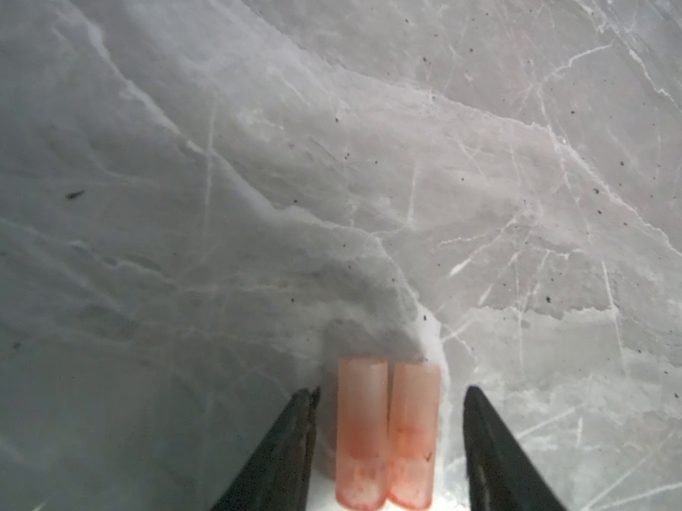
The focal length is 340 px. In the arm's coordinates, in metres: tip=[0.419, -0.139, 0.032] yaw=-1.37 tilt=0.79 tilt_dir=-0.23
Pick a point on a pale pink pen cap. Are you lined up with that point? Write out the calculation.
Pale pink pen cap: pixel (415, 401)
Spot straight below the gripper: (378, 404)
Offset right in the image ~ 0.011 m
Offset up in the image ~ 0.000 m
Image right, in the arm's axes = (cos(yaw), sin(yaw)) = (cos(-1.37), sin(-1.37)) = (0.199, -0.980)
Image up, in the arm's axes = (-sin(yaw), cos(yaw)) = (0.980, 0.199)
Move = offset right * image right + offset up * image up = 0.011 * (0.199, -0.980) + 0.000 * (0.980, 0.199) = (0.002, -0.011) m
Target = tip + move = (0.419, -0.139) + (0.002, -0.011) = (0.421, -0.150) m
Length of the move = sqrt(0.002**2 + (-0.011)**2) = 0.011 m
Lined up (within 0.02 m)? 0.011 < 0.02, so yes
